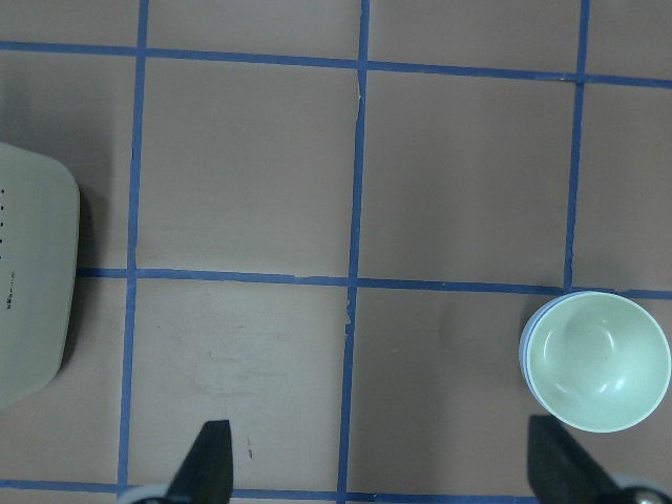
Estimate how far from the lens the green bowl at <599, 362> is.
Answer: Roughly 53.0 centimeters.
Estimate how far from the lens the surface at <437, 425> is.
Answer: Roughly 54.4 centimeters.
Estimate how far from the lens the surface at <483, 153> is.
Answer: Roughly 54.0 centimeters.
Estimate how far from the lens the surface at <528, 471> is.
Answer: Roughly 14.5 centimeters.
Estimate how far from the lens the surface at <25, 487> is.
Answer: Roughly 52.2 centimeters.
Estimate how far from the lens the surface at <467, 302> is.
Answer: Roughly 54.3 centimeters.
